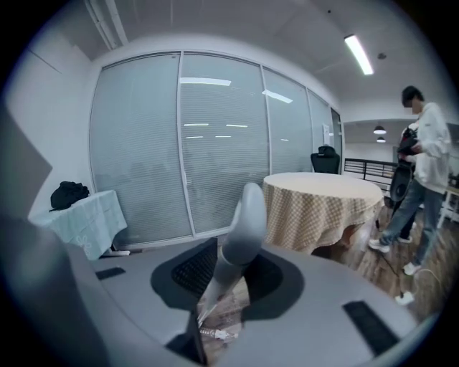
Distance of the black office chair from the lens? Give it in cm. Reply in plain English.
In camera coordinates, the black office chair has a depth of 123.4 cm.
